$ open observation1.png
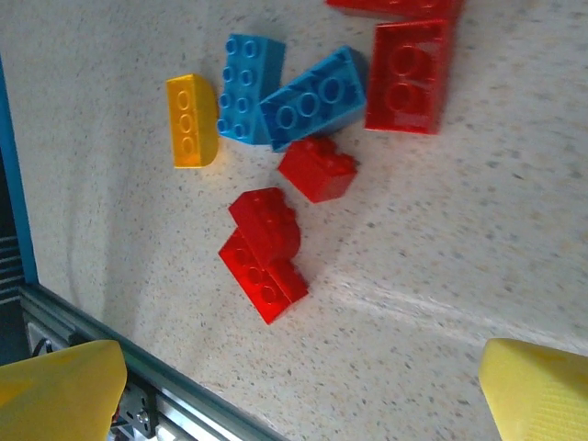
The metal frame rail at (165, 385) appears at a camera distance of 39.3 centimeters.
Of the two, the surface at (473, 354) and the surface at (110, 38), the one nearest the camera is the surface at (473, 354).
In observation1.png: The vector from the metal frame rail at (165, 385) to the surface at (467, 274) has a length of 34.8 centimeters.
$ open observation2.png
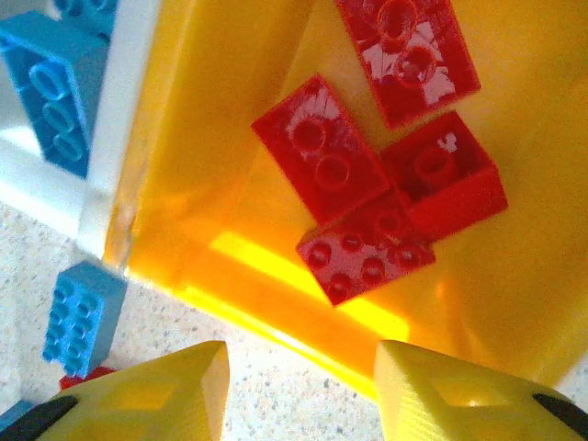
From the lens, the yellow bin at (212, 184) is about 13.1 centimeters away.
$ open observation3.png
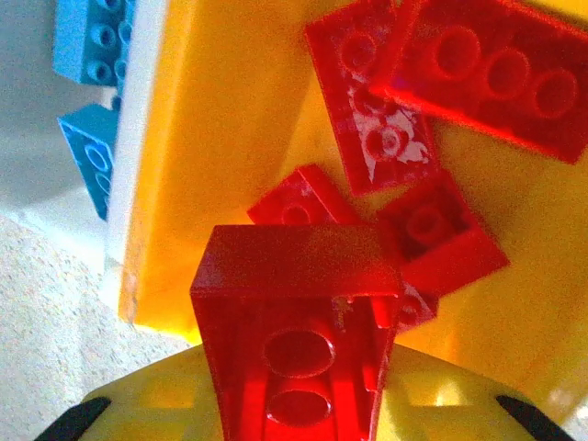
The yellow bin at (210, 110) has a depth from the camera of 10.6 centimeters.
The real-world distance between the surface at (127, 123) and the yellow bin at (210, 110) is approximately 2.4 centimeters.
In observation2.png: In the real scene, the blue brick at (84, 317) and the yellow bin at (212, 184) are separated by 12.7 centimeters, point to point.
